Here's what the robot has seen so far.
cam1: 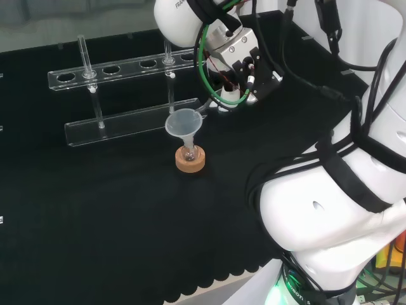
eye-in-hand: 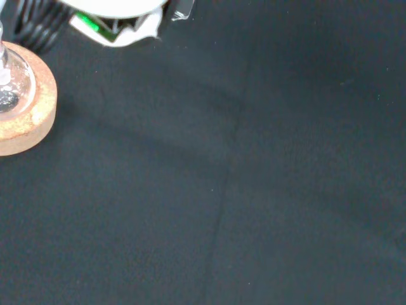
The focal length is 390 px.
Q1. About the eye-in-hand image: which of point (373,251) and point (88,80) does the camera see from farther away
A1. point (373,251)

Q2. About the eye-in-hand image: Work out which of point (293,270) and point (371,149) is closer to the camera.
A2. point (293,270)

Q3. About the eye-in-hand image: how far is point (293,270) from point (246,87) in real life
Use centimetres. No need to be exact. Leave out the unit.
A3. 18

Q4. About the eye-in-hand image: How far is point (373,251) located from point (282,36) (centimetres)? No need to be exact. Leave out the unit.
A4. 25

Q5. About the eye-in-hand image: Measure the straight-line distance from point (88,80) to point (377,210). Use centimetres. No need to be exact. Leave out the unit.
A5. 31

